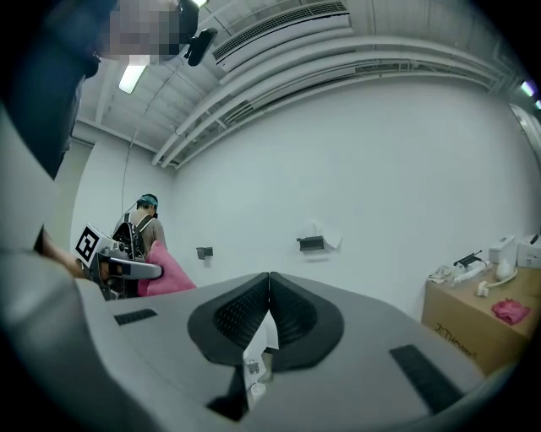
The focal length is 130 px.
Prompt: Find the distance between pixel column 371, row 116 and the camera.
Response: 73.8 cm

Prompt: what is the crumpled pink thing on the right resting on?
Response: the brown cardboard box

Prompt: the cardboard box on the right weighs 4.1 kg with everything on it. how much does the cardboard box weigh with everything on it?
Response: 4.1 kg

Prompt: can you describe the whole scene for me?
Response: it's a fisheye view of a plain room with white walls and exposed pipes and ducts along the ceiling. a grey gripper with black fingertips fills the bottom, and on the left there's someone wearing a backpack near a pink cloth and a black and white square marker. on the right, a brown cardboard box has white items and a crumpled pink thing on top.

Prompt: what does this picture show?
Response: a wide-angle view past a grey gripper with black fingertips into a white-walled room, with people on the left and a cardboard box on the right.

Prompt: Estimate depth: the point at pixel column 312, row 244.
Response: 83.5 cm

